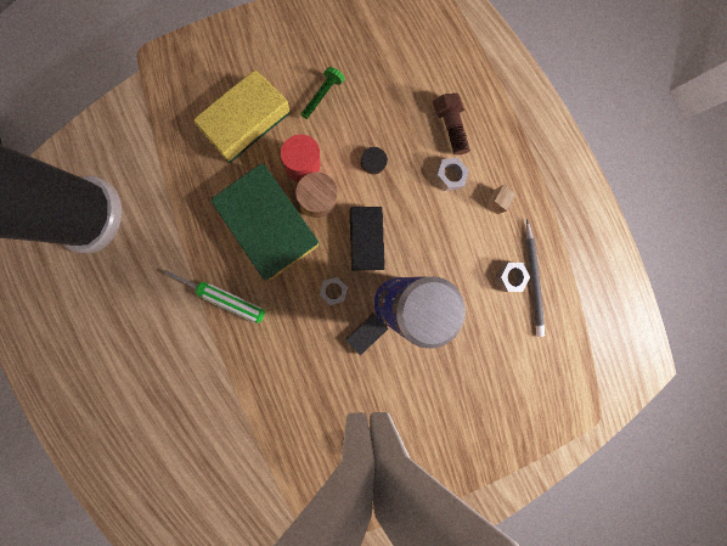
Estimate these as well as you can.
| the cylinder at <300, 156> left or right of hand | Left. |
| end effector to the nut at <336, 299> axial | 0.275 m. |
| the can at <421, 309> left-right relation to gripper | Right. |
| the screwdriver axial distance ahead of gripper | 0.268 m. |
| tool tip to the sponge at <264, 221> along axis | 0.259 m. |
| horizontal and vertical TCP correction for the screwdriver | Left: 0.124 m, then up: 0.011 m. |
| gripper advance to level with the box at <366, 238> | 0.271 m. |
